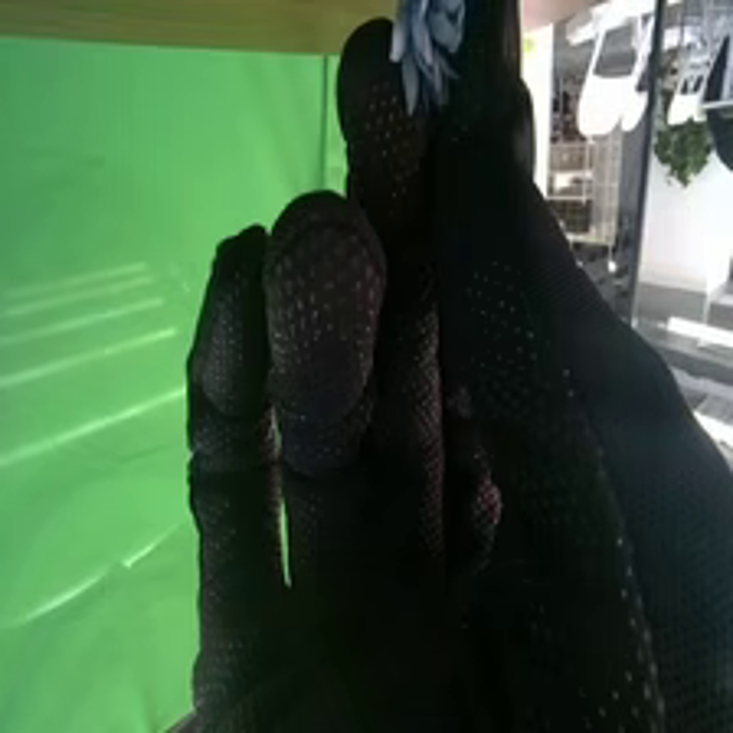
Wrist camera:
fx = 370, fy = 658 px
camera depth of the spot at (217,152): 1.007m
